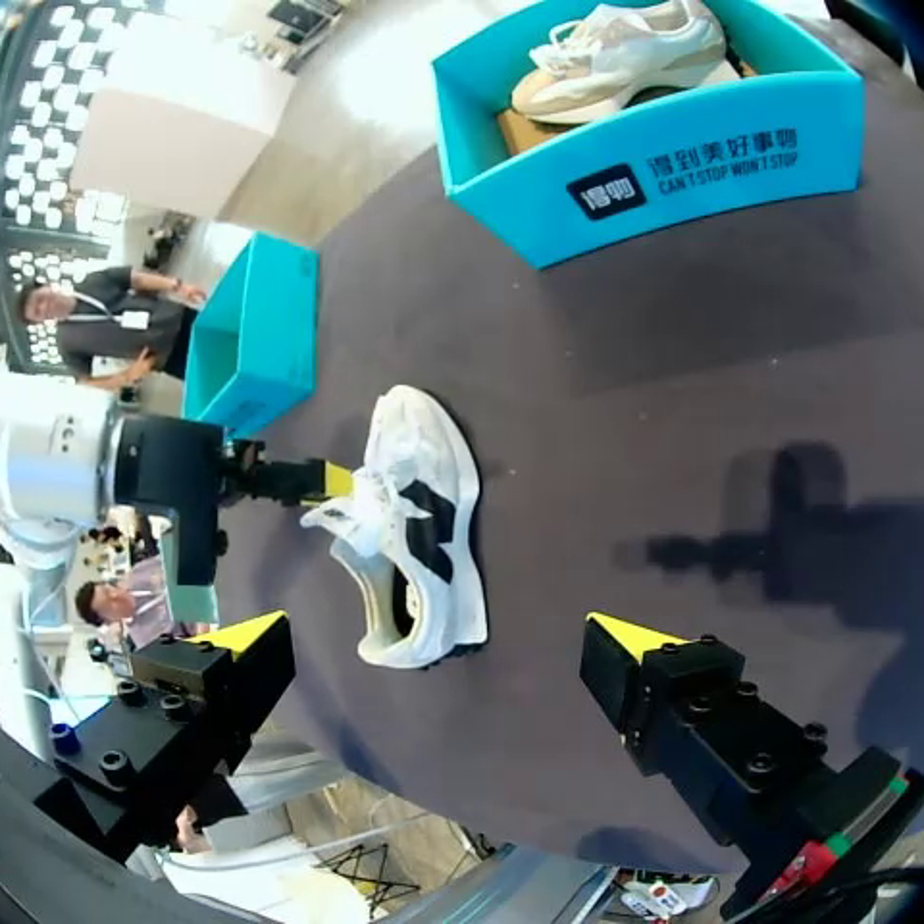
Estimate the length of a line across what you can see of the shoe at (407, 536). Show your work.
True span ≈ 22.2 cm
Edges: (367, 445), (456, 646)
Apparent span = √((456 - 367)² + (646 - 445)²) = 220 px
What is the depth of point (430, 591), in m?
0.348
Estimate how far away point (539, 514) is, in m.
0.361
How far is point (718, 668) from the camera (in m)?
0.062
